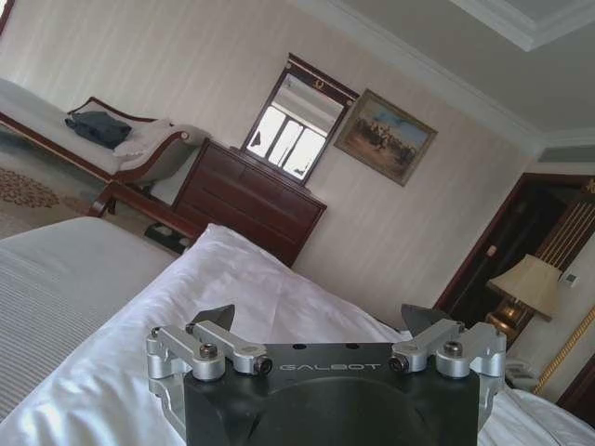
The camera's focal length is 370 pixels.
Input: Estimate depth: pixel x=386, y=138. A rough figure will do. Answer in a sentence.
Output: The camera sees pixel x=386, y=138 at a depth of 3.5 m.
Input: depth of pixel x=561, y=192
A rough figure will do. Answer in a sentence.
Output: From the viewpoint of this photo, pixel x=561, y=192 is 3.2 m away.
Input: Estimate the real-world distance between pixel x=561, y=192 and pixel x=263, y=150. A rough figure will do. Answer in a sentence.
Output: Taking depth into account, pixel x=561, y=192 and pixel x=263, y=150 are 2.7 m apart.
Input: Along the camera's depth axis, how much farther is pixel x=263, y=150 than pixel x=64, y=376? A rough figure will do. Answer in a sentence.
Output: Along the optical axis, pixel x=263, y=150 is offset behind pixel x=64, y=376 by 2.9 m.
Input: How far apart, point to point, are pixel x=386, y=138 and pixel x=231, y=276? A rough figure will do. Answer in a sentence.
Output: A string stretched from pixel x=386, y=138 to pixel x=231, y=276 would measure 2.7 m.
